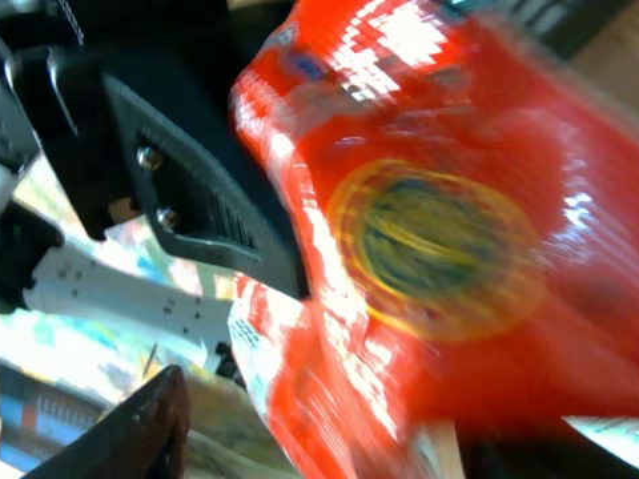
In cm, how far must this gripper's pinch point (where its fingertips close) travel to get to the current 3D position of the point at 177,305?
36.0

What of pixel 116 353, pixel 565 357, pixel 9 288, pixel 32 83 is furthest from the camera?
pixel 116 353

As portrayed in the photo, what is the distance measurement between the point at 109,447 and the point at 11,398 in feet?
6.41

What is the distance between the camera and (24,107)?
11.9 centimetres

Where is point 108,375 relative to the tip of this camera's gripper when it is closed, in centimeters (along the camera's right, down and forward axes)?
(-78.6, 47.5, 149.0)

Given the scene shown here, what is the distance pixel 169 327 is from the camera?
16.21 inches

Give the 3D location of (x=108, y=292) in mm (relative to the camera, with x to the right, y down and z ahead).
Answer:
(-202, 50, 406)

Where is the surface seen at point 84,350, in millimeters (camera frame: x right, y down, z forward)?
(-858, 406, 1546)

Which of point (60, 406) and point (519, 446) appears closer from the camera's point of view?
point (519, 446)

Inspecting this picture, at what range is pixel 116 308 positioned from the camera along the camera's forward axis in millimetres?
403

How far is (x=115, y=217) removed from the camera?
14.1cm

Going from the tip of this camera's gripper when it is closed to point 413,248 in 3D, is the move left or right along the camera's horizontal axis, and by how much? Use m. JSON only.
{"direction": "right", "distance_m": 0.017}

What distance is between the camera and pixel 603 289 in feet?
0.19

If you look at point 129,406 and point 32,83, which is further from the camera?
point 32,83

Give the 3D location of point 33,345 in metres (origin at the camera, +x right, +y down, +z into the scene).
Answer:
(-1.040, 0.385, 1.532)

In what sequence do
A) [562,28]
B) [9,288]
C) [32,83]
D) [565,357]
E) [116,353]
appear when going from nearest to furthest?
[565,357] < [32,83] < [9,288] < [562,28] < [116,353]

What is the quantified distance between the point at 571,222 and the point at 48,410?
1962mm

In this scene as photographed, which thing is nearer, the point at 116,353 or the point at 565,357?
the point at 565,357

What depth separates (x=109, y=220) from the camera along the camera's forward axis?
142 millimetres

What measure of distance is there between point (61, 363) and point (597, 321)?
185.3cm

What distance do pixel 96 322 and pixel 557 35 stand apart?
522 mm

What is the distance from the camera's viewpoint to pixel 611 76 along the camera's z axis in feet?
1.25

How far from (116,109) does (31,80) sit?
0.103 ft

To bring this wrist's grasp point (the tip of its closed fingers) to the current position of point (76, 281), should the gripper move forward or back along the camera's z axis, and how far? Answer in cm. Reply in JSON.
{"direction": "forward", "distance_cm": 30.5}

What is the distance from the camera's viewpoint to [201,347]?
0.41 meters

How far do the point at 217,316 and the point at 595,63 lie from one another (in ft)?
1.43

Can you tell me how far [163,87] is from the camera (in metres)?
0.10
